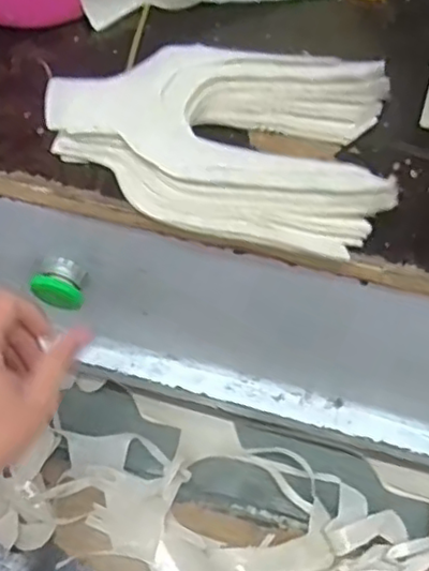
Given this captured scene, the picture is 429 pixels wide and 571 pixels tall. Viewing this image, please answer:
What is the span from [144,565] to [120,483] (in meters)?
0.072

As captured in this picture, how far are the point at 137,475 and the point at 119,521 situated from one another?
1.73 inches

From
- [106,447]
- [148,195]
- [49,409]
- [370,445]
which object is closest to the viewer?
[148,195]

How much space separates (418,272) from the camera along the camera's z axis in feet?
1.183

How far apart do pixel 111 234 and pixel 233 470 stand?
9.69 inches

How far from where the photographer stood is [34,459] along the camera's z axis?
23.12 inches

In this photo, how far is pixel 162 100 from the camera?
1.284 ft

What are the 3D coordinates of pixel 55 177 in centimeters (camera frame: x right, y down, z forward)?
(-9.4, -6.3, 39.3)

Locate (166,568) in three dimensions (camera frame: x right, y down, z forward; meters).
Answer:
(-0.040, 0.236, 0.543)

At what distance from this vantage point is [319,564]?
54.2cm

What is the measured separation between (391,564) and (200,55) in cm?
42.2

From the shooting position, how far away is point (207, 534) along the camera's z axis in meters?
0.572

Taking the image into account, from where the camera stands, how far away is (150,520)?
1.839 feet

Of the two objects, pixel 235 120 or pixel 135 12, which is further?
pixel 135 12

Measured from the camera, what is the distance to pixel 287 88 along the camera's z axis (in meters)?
0.405

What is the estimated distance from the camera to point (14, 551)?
0.560 m

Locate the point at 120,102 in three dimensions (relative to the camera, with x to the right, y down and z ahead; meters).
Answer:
(-0.054, -0.105, 0.392)

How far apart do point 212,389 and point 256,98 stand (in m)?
0.252

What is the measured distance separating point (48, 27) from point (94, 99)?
0.100 meters

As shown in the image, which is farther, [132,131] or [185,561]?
[185,561]

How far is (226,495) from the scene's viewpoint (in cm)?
59.0

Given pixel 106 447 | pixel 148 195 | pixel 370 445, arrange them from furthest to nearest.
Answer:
pixel 106 447 > pixel 370 445 > pixel 148 195

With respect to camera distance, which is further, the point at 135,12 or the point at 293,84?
the point at 135,12
